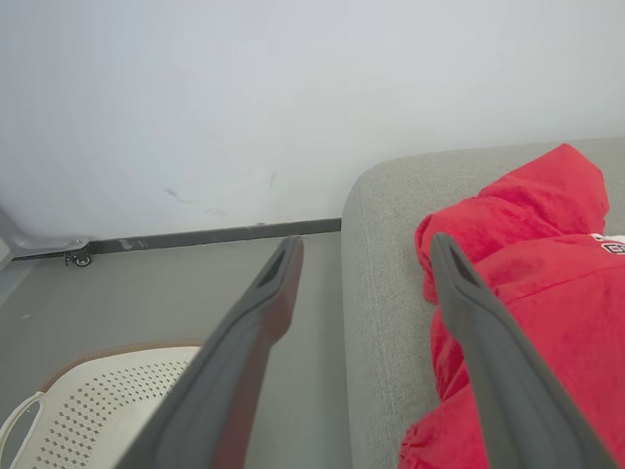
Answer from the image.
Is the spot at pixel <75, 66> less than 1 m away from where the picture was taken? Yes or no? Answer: Yes
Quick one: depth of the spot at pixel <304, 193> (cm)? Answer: 90.7 cm
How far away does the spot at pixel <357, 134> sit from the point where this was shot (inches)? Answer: 31.1 in
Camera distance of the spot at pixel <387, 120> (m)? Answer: 0.760 m
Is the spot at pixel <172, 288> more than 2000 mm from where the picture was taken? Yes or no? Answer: No
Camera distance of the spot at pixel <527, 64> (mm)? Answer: 646 mm
